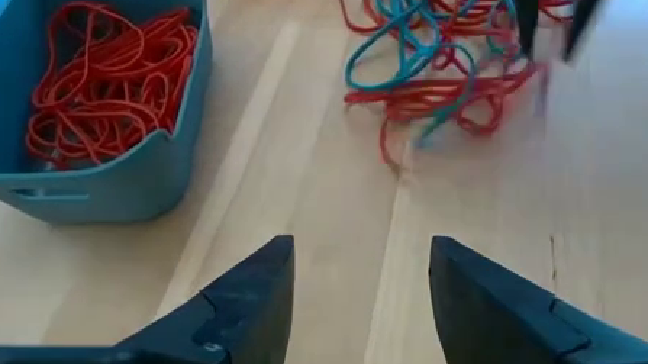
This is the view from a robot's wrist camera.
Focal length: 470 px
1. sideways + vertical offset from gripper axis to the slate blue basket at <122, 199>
Left by 9.9 cm, down by 2.6 cm
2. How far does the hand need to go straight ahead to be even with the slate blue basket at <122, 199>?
Around 9.5 cm
